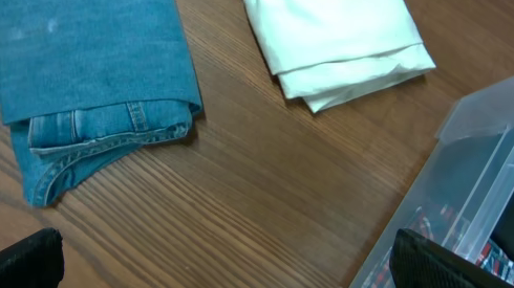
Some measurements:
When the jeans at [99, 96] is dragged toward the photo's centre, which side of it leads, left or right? Right.
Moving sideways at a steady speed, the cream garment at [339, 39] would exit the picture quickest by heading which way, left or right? Right.
